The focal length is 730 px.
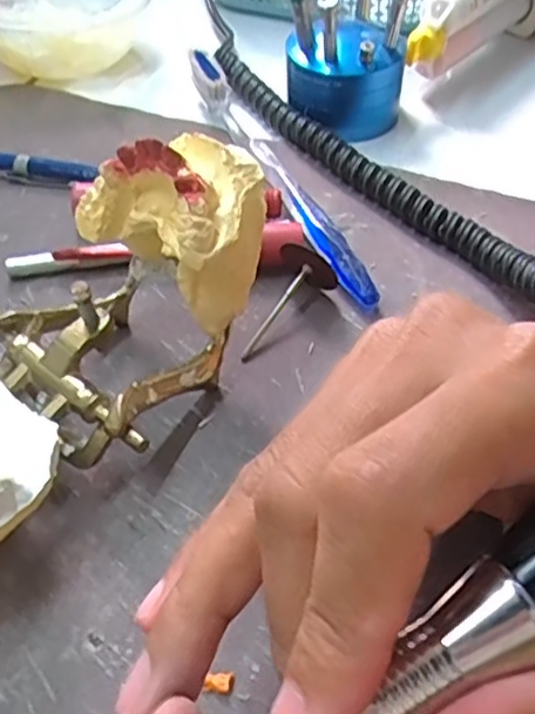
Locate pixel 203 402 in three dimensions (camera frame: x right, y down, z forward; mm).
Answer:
(-22, 15, 254)

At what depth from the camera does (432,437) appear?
12.0cm

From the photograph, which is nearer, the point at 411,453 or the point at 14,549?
the point at 411,453

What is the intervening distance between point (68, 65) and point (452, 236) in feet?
0.80

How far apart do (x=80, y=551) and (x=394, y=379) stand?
0.396 feet

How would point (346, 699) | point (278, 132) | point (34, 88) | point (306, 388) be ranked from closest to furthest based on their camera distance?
point (346, 699)
point (306, 388)
point (278, 132)
point (34, 88)

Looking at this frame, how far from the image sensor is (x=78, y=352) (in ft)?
0.75

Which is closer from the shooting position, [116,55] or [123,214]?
[123,214]

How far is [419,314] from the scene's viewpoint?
15.4cm

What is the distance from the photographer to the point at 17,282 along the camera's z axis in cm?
29.6

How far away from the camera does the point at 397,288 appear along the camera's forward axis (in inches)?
11.45

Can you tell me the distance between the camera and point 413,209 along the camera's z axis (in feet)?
1.01

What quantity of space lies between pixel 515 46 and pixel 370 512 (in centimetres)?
40.2

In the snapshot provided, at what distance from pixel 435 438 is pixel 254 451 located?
0.13 metres

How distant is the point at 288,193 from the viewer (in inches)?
12.44

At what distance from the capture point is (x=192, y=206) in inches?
8.17

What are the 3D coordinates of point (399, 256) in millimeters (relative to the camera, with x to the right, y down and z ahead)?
(55, -42, 302)

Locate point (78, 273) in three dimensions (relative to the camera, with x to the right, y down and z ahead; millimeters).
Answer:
(-76, -34, 299)

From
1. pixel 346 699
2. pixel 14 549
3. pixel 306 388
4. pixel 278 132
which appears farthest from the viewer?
pixel 278 132

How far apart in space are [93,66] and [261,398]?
0.829 feet

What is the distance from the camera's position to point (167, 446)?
0.792 ft

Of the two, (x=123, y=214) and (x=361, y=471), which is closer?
(x=361, y=471)

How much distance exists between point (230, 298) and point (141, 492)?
0.07 m
